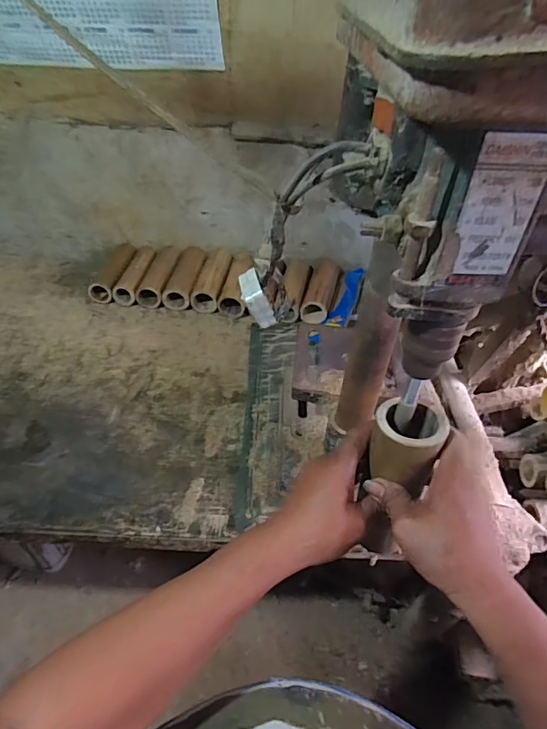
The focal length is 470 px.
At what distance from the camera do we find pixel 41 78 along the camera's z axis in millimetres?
926

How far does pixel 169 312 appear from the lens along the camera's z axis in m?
0.98

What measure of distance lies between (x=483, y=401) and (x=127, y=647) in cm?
76.9

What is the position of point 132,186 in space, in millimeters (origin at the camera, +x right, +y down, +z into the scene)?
(-297, -366, 999)

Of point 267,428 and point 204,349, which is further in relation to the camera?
point 204,349

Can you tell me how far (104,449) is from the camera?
715 mm

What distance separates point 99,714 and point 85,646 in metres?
0.05

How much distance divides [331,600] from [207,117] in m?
1.09

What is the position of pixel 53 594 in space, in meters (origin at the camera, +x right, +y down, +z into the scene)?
(-0.511, 0.537, 1.039)

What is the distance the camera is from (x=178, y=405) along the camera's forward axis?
2.603 ft

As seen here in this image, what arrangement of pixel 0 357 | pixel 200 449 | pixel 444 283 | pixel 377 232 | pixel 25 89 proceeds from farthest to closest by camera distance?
pixel 25 89 > pixel 0 357 > pixel 200 449 > pixel 377 232 > pixel 444 283

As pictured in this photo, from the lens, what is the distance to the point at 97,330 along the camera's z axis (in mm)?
921

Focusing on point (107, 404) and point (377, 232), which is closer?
point (377, 232)

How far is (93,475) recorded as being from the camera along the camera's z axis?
2.254 feet

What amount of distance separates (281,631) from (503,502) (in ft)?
2.03

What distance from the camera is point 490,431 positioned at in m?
0.92

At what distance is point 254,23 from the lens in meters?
0.79

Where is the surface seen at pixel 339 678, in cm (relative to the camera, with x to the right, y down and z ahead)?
(13.8, 66.9, 95.0)

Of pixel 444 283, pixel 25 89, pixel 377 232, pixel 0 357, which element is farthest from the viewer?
pixel 25 89

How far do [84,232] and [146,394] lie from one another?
481mm

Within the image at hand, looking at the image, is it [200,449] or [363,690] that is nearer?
[200,449]

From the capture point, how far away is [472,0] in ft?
0.60

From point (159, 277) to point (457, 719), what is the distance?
40.45 inches
